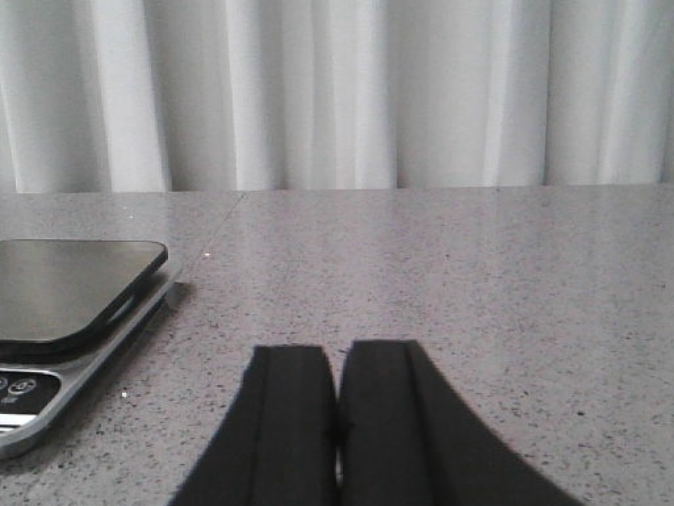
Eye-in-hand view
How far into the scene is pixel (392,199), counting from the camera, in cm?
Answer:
around 68.3 centimeters
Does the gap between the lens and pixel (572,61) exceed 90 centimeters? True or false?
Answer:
false
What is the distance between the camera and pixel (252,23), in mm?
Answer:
around 671 millimeters
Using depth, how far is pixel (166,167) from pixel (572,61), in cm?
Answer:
around 45.9 centimeters
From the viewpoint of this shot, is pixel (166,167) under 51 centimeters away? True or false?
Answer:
false
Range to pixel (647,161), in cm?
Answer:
around 70.4 centimeters
